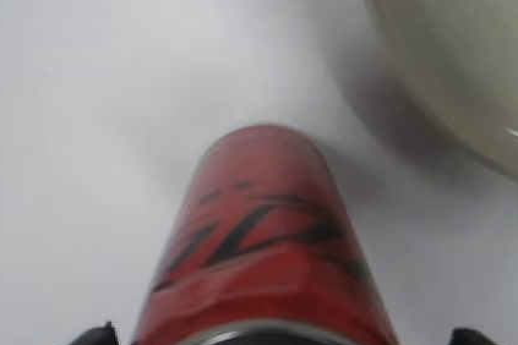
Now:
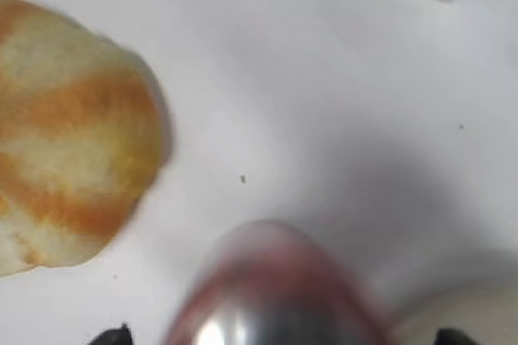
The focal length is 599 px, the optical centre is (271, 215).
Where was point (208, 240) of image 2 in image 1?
out of view
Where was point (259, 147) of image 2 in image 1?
out of view
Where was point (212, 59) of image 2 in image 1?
out of view
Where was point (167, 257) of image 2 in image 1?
out of view
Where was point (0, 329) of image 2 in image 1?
out of view
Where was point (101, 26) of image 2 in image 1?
out of view
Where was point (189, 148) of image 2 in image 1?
out of view
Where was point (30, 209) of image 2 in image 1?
out of view
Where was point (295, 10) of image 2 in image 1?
out of view
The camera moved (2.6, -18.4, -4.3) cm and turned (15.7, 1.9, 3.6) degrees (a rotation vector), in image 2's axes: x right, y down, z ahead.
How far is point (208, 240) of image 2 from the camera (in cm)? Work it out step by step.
In image 1: out of view, so can't triangulate
Depth ≈ 25.2 cm
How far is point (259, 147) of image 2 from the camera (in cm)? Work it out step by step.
In image 1: out of view, so can't triangulate
Depth ≈ 24.9 cm
